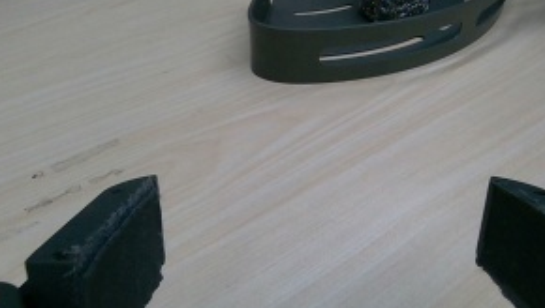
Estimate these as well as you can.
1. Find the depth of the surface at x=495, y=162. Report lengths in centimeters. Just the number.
22.7
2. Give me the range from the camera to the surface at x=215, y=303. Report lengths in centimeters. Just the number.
17.4
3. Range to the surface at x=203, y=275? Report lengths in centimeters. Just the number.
18.4
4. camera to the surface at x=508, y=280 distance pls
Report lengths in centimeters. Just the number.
8.5
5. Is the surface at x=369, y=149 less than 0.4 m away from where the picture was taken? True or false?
True.
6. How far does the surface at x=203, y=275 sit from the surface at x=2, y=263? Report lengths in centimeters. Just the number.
9.7
